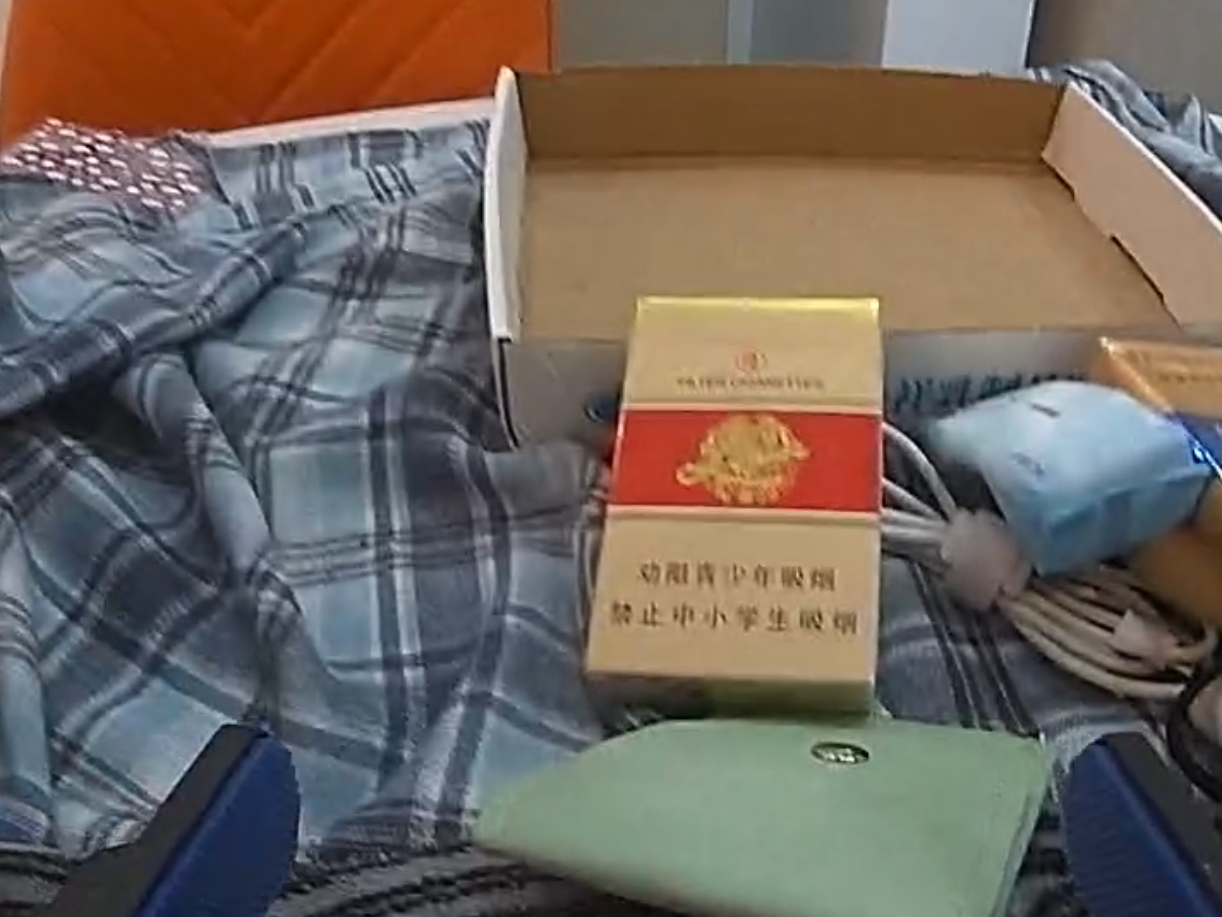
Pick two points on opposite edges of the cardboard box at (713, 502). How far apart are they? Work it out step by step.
True size ≈ 5.3 cm
Edge pixels: (609, 499), (877, 508)
Apparent size = √((877 − 609)² + (508 − 499)²) = 268 px
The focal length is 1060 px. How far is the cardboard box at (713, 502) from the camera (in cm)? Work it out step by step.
Distance from the camera = focal length × true size ÷ apparent size = 1060 × 5.3 ÷ 268 = 21.0 cm
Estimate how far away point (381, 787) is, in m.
0.19
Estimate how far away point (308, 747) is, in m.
0.19
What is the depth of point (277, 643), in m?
0.21
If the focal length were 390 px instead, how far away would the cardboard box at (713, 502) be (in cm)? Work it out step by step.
Distance from the camera = focal length × true size ÷ apparent size = 390 × 5.3 ÷ 268 = 7.7 cm
